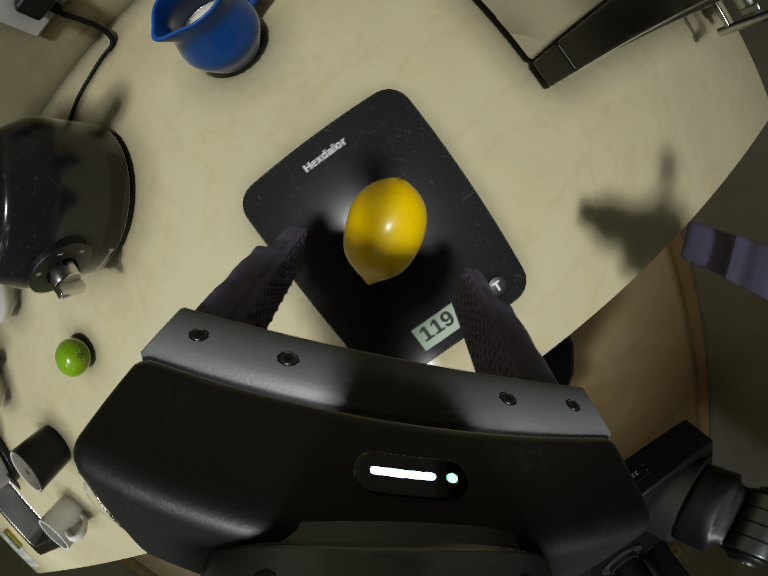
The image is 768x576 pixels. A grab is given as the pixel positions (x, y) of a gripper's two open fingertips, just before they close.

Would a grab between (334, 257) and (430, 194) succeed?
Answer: Yes

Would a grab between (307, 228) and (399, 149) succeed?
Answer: No

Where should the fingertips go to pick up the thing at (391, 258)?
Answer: [[336, 266], [432, 193]]

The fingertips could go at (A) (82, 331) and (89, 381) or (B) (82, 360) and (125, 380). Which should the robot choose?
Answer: A

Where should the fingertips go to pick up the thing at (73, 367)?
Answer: [[67, 328], [91, 378]]

